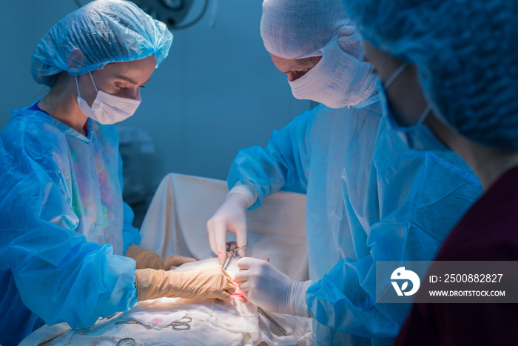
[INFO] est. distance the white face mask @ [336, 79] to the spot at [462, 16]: 0.411 m
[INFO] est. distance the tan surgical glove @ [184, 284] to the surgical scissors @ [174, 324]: 0.090 m
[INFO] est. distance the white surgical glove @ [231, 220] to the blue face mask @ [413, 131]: 0.665 m
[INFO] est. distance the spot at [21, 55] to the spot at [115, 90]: 0.505 m
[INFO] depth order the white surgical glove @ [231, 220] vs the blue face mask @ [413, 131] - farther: the white surgical glove
